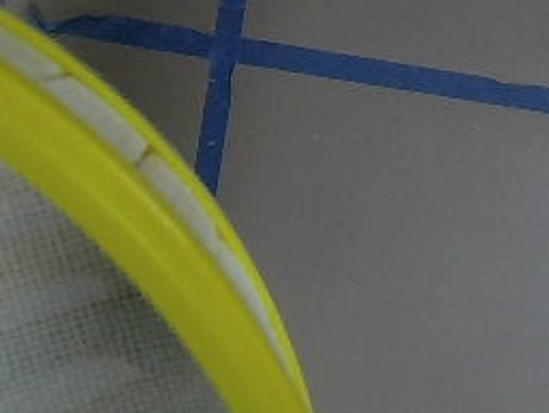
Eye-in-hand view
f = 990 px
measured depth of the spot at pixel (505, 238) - 41.3 centimetres.
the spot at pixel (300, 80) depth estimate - 39.1 centimetres.
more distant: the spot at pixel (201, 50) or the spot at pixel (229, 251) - The spot at pixel (201, 50).
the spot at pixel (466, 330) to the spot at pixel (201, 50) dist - 16.2 centimetres.
